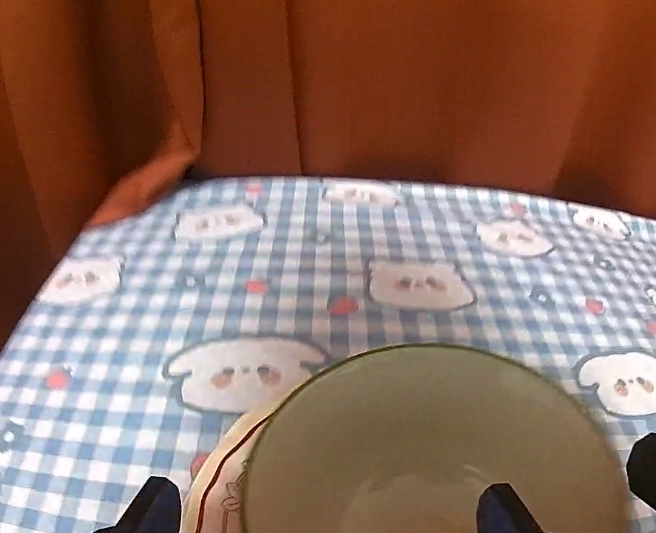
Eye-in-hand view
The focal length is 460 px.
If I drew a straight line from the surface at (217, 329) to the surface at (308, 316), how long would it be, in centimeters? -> 7.5 centimeters.
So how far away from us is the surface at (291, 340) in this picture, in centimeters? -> 35.0 centimeters.
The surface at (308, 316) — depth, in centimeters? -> 37.5 centimeters.
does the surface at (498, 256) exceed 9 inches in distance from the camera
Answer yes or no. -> Yes.
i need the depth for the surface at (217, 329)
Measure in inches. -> 14.1 inches.
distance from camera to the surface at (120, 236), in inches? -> 18.6 inches.
